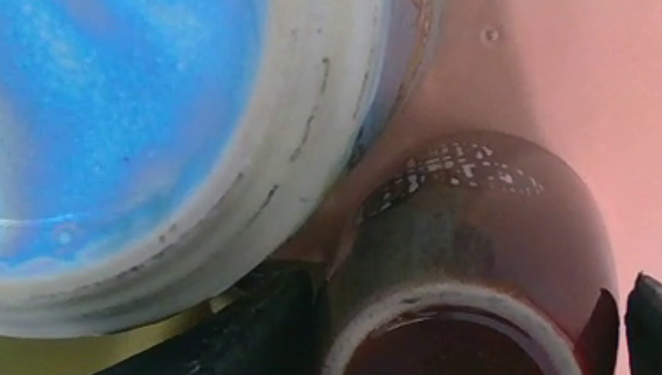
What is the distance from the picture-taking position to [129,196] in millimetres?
84

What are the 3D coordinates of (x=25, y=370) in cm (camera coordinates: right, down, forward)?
(-4.7, 2.9, 12.7)

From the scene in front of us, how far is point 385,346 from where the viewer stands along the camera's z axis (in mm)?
110

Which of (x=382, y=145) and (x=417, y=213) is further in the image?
(x=382, y=145)

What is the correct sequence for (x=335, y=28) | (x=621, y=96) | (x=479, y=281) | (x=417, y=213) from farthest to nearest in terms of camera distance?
1. (x=621, y=96)
2. (x=417, y=213)
3. (x=479, y=281)
4. (x=335, y=28)

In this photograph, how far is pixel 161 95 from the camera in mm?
80

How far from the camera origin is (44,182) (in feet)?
0.281

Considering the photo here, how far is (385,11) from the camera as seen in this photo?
0.265 ft

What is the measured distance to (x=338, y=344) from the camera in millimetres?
112

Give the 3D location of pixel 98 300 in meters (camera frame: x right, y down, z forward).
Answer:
(-0.026, 0.013, 0.091)

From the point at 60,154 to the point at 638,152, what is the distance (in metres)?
0.141

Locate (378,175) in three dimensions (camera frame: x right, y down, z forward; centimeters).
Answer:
(1.3, -0.3, 19.4)

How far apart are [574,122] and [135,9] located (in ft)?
0.426

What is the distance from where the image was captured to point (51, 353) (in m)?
0.129

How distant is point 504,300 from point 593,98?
9.2 cm

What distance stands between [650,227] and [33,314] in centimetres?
14.5

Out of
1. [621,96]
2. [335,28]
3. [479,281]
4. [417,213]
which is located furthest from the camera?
[621,96]

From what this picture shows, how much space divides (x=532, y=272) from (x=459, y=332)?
0.61 inches

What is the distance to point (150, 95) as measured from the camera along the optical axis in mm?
80

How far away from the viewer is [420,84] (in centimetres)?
18.7

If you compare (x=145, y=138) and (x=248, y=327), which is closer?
(x=145, y=138)

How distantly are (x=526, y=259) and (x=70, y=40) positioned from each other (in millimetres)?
71

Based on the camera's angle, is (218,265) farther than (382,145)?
No
